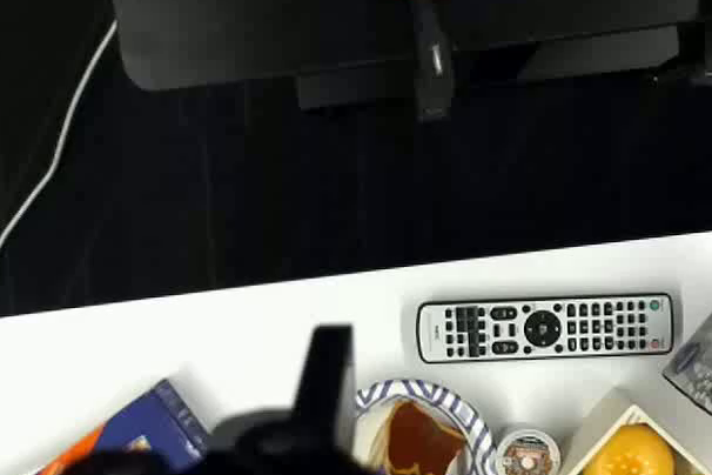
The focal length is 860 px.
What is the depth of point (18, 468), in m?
0.70
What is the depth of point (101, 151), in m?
1.42
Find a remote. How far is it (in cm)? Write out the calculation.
Location: (583, 326)
Edges: (417, 332), (672, 323)
Apparent size = √((672 − 417)² + (332 − 323)²) = 255 px
Real size ≈ 20.0 cm
Depth = focal length × real size / apparent size = 860 × 20.0 / 255 = 67.5 cm
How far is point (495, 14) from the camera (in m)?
0.55
